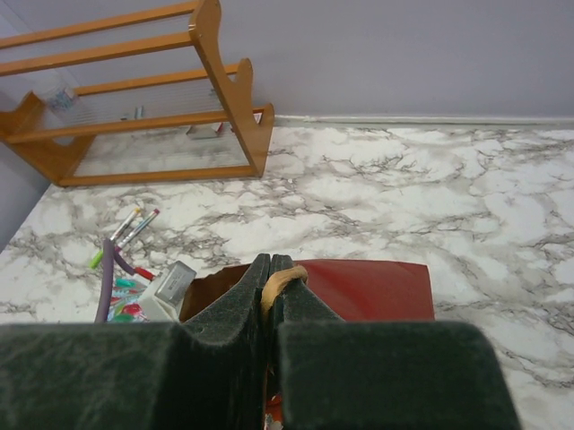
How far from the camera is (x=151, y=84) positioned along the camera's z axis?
2.232 feet

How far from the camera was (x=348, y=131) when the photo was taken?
2.330 feet

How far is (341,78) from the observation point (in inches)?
26.35

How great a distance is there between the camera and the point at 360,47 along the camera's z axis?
608 millimetres

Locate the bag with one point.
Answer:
(368, 287)

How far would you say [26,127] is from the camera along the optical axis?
2.331ft

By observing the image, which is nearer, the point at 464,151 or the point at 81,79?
the point at 464,151

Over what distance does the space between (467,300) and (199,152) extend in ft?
1.921

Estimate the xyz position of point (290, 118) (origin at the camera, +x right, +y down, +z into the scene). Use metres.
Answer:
(0.003, -0.214, 0.769)

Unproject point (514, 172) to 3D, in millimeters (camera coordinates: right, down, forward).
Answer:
(371, -73, 574)

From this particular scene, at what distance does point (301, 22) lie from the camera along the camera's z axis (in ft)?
1.961

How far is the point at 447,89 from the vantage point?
2.081 ft

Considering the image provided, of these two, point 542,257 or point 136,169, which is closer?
point 542,257

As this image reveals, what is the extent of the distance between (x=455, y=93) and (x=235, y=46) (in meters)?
0.417

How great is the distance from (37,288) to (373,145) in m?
0.696

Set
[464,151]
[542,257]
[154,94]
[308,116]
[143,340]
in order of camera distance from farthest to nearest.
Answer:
[308,116] → [154,94] → [464,151] → [542,257] → [143,340]

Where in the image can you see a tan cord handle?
(287,278)

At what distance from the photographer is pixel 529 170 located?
22.42 inches

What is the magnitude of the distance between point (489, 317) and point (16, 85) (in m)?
0.953
